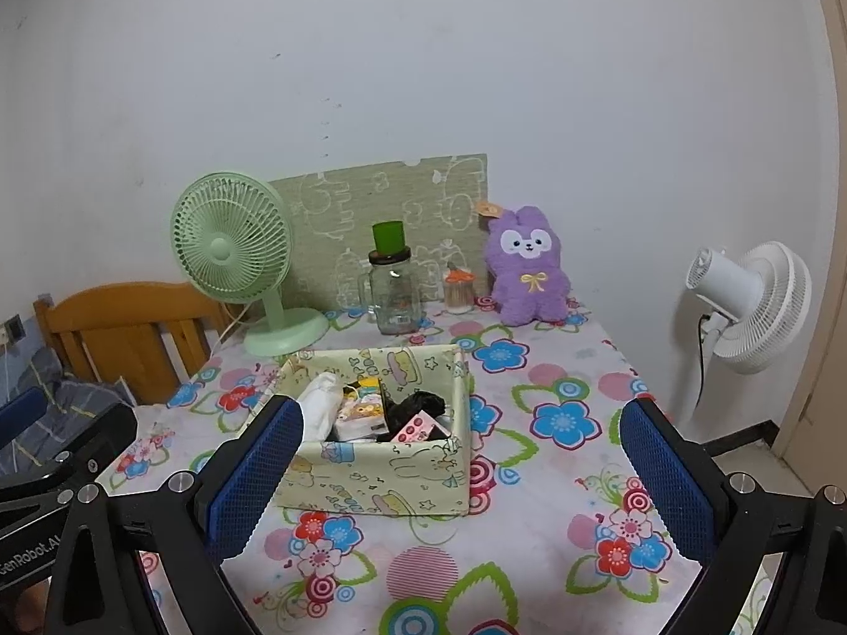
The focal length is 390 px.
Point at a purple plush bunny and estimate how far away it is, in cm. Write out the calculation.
Position in the image: (524, 249)
Endpoints: (493, 272), (559, 260)
Size in the image = √((559 − 493)² + (272 − 260)²) = 67 px
Real size ≈ 11.8 cm
Distance = focal length × real size ÷ size in the image = 390 × 11.8 ÷ 67 = 68.7 cm
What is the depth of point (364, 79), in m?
0.623
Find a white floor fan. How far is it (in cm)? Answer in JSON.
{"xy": [759, 294], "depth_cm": 59.2}
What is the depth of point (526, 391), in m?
0.472
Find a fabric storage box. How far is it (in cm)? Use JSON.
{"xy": [333, 478], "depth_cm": 28.1}
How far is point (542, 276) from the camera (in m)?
0.635
